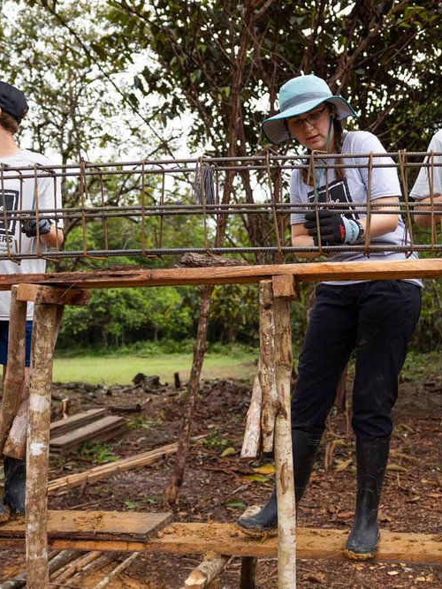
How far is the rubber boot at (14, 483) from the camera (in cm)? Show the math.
Endpoints: (14, 458), (14, 515)
Physical span ≈ 26.1 cm
Apparent span = 515 − 458 = 57 px
Focal length ≈ 710 px
Depth = focal length × physical span / apparent span = 710 × 26.1 / 57 = 325.1 cm
